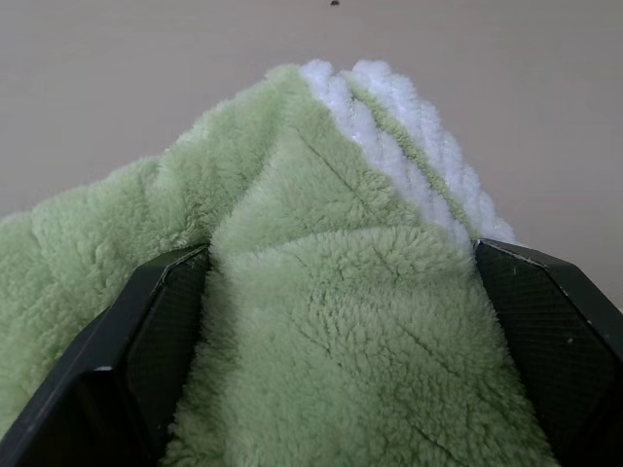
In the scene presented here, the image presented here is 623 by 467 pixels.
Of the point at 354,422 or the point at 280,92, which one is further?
the point at 280,92

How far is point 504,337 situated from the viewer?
82 millimetres

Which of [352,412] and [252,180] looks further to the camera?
[252,180]

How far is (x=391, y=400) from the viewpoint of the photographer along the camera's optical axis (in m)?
0.071

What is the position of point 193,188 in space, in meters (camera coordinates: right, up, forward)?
(-0.028, 0.011, 0.095)

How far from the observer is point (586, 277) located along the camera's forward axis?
6.9 centimetres

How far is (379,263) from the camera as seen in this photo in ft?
0.264

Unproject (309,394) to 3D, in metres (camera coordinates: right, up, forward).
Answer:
(0.001, -0.030, 0.071)

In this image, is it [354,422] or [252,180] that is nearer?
[354,422]

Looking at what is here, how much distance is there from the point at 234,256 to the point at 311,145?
0.107 feet

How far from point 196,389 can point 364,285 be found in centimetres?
4.0

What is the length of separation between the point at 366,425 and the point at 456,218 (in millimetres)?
54

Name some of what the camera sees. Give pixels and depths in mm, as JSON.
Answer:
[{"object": "towel", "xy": [321, 322], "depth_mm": 76}]

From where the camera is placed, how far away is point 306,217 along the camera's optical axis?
87 millimetres

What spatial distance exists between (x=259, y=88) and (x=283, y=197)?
0.036m

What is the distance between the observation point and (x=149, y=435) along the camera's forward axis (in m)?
0.063

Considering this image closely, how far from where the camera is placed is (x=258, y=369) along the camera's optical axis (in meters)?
0.076

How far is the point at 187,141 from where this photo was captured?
100 millimetres
